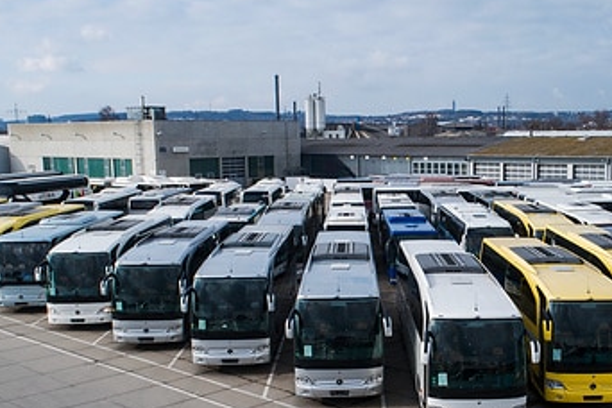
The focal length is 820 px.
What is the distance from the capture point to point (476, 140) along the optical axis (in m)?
75.4

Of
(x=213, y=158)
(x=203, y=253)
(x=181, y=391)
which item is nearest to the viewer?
(x=181, y=391)

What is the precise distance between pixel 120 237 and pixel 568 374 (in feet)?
47.7

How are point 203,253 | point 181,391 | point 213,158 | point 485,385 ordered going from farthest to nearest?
point 213,158 > point 203,253 > point 181,391 > point 485,385

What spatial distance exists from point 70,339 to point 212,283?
6244 mm

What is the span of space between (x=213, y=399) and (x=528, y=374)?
6713 mm

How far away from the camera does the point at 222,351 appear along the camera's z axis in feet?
61.6

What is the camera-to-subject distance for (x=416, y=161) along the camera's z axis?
6661 centimetres

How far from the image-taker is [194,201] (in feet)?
121

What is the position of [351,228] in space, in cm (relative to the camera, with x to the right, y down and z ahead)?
(155, 82, 2745)

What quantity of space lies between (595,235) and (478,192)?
18245 mm

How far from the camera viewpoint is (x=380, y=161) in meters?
69.0

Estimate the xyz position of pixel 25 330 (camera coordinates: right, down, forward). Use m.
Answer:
(-7.88, 3.63, 24.35)

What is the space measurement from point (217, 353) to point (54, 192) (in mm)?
35861

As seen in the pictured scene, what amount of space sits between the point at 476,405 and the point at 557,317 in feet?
8.87

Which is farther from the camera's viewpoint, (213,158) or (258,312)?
(213,158)

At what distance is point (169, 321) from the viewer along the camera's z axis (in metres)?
21.1

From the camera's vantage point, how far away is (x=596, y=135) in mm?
71710

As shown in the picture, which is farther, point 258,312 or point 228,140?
point 228,140

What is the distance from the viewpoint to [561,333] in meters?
15.3

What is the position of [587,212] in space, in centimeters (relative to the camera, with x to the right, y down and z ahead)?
(1061, 27, 2975)

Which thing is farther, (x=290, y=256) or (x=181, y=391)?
(x=290, y=256)

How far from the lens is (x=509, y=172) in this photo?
205 ft
